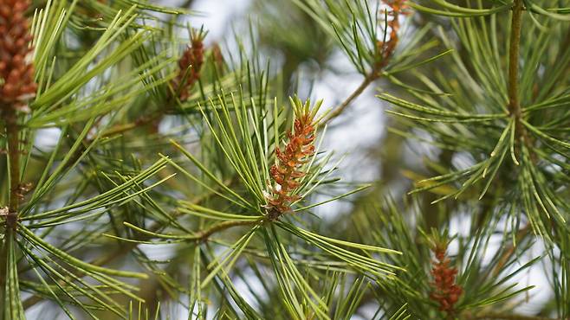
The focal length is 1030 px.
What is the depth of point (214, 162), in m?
0.513
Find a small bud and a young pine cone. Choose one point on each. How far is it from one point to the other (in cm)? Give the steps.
Small bud: pixel (443, 279), depth ≈ 46.1 cm
Young pine cone: pixel (292, 159), depth ≈ 39.0 cm
Gap across the image ≈ 8.7 cm
Depth gap = 46.1 − 39.0 = 7.1 cm
Total distance = √(gap across the image² + depth gap²) = √(8.7² + 7.1²) = 11.2 cm
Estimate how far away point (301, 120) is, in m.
0.388
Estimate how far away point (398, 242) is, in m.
0.486
